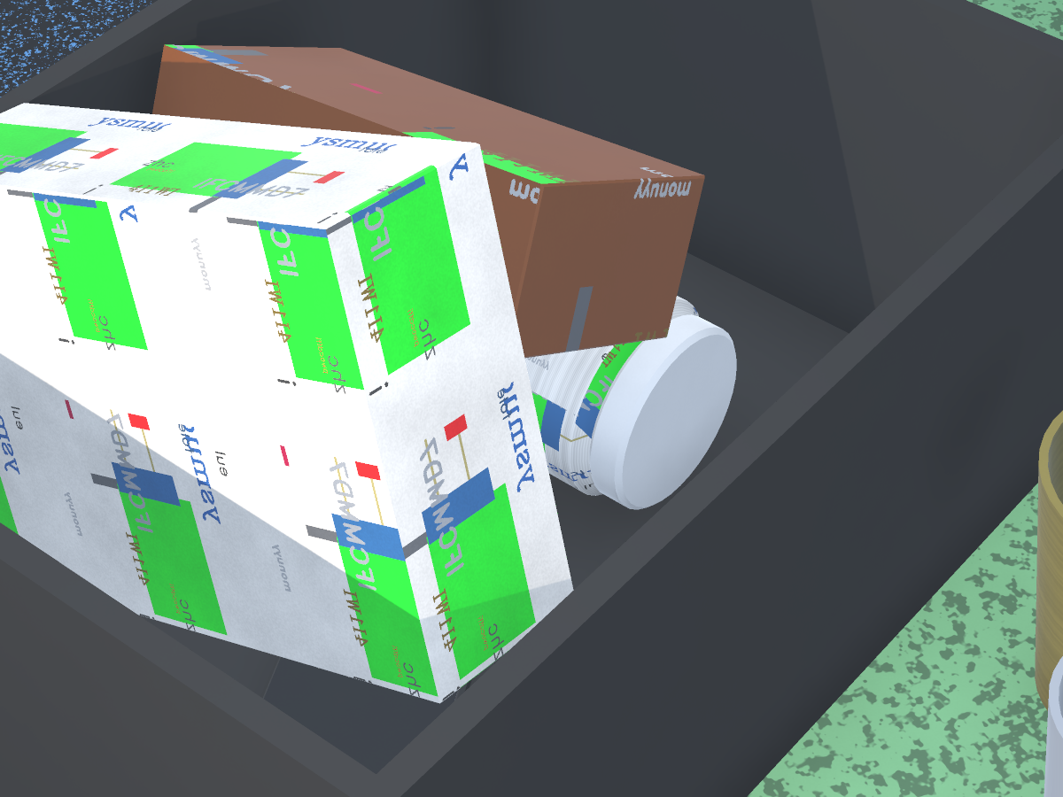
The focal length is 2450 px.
1. By what amount is the spot at (733, 249) deeper than the spot at (57, 755)? (Unit: inches) Digits only.
11.2
2. So how far away from us is the spot at (214, 563) in this picture? (Unit: inches) Digits only.
29.7
3. The box near (274, 389) closer than the spot at (979, 0)? Answer yes or no.
yes
4. I need to know: is the spot at (65, 456) over 19 in from the camera? Answer yes or no.
yes
